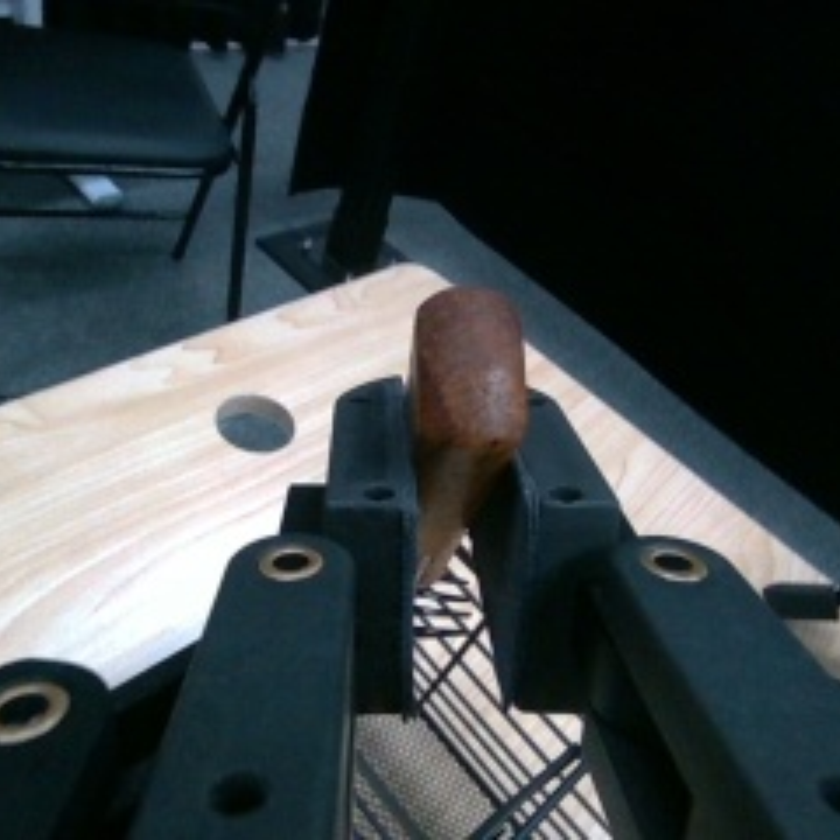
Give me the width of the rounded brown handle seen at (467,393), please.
Around 1.2 cm across.

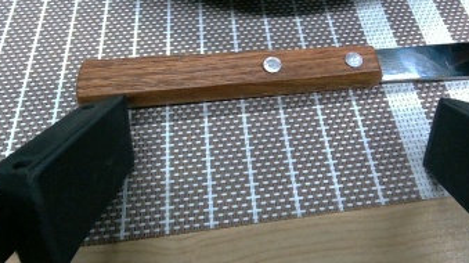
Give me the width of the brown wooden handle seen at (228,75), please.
Around 1.5 cm across.

